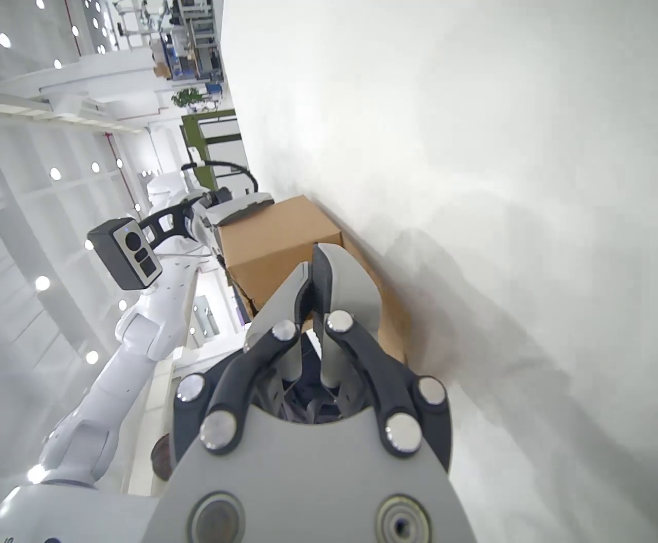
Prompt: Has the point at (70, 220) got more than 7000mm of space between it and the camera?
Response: no

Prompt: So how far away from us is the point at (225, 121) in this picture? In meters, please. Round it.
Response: It's 1.04m away.

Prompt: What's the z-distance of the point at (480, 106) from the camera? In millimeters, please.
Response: Estimated at 61mm.

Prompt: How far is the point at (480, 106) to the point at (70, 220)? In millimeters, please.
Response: I get 6657mm.

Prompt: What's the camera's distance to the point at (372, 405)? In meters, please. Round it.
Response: Estimated at 0.06m.

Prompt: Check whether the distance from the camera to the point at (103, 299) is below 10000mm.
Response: yes

